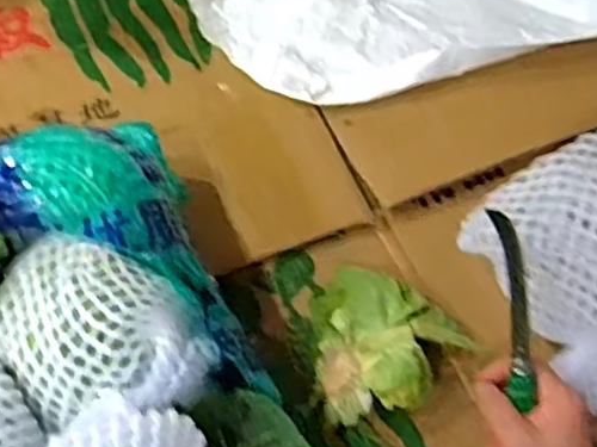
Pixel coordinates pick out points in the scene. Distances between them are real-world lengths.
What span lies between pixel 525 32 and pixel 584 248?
0.31 metres

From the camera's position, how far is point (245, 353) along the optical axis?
524mm

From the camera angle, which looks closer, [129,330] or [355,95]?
[129,330]

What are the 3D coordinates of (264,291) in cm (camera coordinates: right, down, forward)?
(-2.8, 5.7, 64.2)

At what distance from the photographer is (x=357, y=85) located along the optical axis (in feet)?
2.40

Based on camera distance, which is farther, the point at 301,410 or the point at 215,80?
the point at 215,80

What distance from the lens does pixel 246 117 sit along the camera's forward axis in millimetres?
726

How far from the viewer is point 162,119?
0.74m

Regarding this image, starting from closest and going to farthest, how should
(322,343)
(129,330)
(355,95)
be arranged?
1. (129,330)
2. (322,343)
3. (355,95)

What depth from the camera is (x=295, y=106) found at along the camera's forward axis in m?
0.72

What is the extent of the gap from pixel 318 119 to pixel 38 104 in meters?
0.27

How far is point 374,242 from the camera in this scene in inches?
26.21

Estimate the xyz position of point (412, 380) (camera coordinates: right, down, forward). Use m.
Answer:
(0.082, 0.113, 0.555)

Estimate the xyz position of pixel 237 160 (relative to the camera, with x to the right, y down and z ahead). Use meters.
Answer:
(-0.056, -0.058, 0.707)

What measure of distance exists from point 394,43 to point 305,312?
290 millimetres

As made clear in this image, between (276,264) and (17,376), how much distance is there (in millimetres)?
244

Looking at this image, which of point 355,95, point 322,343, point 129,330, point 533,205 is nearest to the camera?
point 129,330

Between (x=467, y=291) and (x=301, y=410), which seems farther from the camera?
(x=467, y=291)

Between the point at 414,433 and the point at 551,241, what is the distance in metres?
0.18

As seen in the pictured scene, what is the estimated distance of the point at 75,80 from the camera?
2.482ft

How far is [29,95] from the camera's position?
75.2 cm

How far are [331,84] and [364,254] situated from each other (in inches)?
6.94

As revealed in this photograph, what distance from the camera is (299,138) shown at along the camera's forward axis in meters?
0.71
